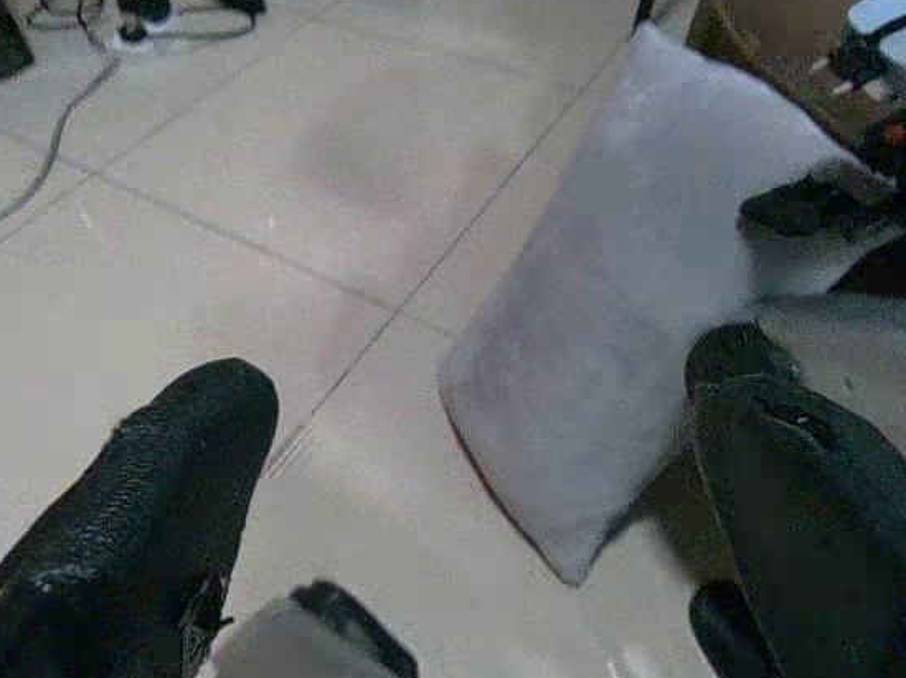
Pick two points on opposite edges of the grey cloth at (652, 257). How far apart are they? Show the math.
Actual size ≈ 39.2 cm
Endpoints: (473, 457), (790, 105)
Apparent size = √((790 - 473)² + (457 - 105)²) = 474 px
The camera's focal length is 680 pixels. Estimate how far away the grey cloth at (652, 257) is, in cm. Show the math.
Depth = focal length · actual size / apparent size = 680 · 39.2 / 474 = 56.2 cm
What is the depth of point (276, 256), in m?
0.893
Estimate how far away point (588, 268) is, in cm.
51.2
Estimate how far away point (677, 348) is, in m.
0.474
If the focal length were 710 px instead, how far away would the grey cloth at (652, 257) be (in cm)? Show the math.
Depth = focal length · actual size / apparent size = 710 · 39.2 / 474 = 58.7 cm
